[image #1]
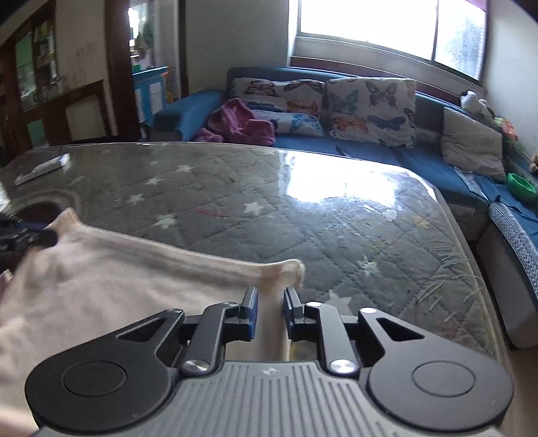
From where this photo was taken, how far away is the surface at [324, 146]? 1.31 meters.
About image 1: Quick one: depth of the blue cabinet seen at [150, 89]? 2.62 meters.
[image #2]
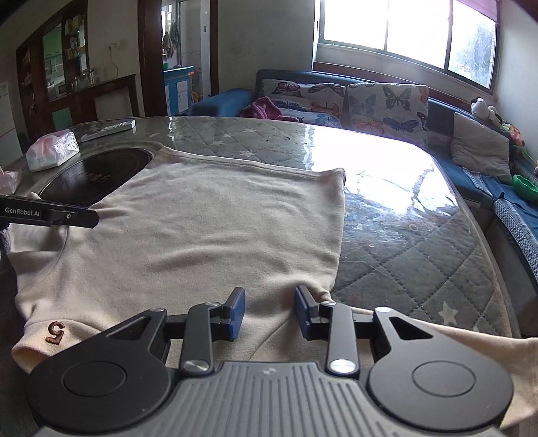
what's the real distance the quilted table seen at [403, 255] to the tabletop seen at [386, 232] 0.04 meters.
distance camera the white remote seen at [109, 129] 0.52 meters.
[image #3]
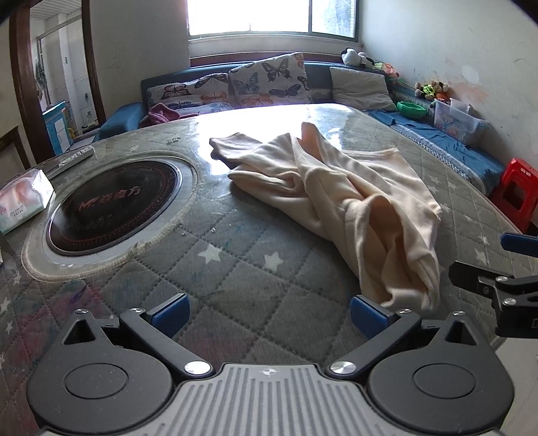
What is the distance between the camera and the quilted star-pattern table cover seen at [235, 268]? 0.23 meters.
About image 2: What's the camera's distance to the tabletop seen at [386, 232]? 0.25 meters.
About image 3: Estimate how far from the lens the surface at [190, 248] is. 0.25 meters.
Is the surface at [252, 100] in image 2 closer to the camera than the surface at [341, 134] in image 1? No.
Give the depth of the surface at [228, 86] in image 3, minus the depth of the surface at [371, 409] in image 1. 1.59 meters.
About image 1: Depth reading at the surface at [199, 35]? 1.41 meters.
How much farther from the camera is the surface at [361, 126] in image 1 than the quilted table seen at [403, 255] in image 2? 1.19 meters.
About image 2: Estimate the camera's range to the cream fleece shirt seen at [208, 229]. 0.24 meters.
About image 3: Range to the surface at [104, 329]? 0.08 meters.
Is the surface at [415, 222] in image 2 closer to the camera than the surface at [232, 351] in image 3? No.
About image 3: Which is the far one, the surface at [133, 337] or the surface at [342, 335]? The surface at [342, 335].
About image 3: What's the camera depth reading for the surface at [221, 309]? 0.20 meters.
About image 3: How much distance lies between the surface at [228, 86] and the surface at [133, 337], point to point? 1.97 meters.
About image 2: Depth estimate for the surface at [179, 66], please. 3.28 meters.
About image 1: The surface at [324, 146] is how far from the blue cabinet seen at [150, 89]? 2.66 meters.
